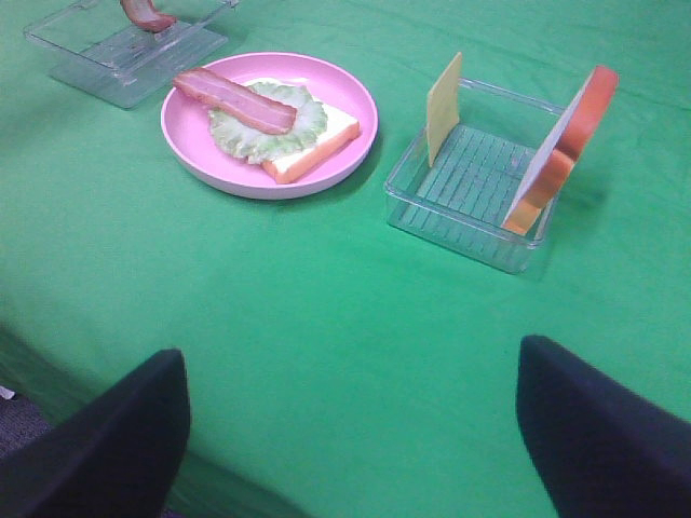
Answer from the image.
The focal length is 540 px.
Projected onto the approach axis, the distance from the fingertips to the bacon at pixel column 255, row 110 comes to 0.42 m.
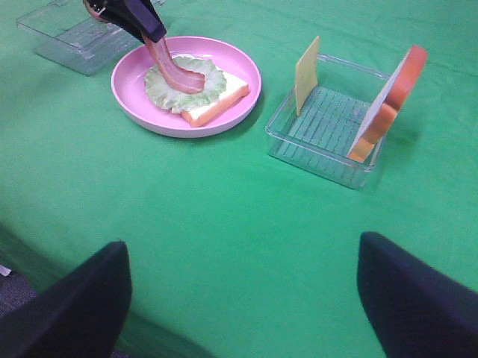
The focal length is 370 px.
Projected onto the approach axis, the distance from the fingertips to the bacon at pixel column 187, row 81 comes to 0.41 m.
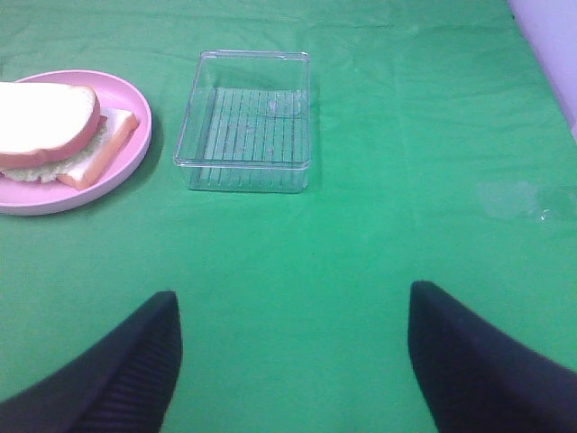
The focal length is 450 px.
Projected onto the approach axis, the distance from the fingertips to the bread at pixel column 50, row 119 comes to 0.36 m.
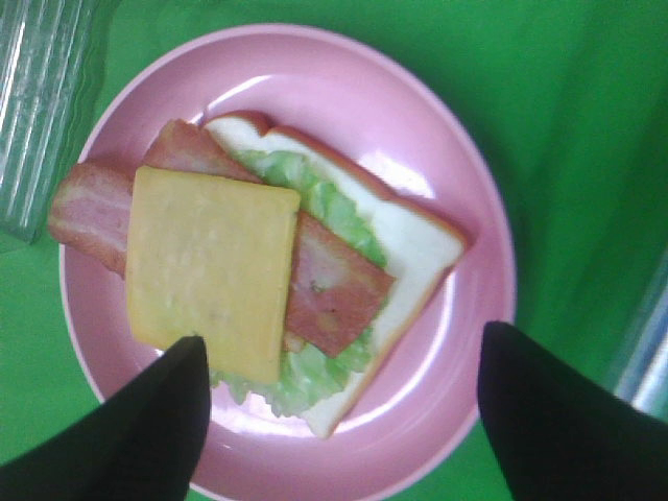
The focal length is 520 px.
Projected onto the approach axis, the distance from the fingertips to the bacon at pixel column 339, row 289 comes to 0.09 m.
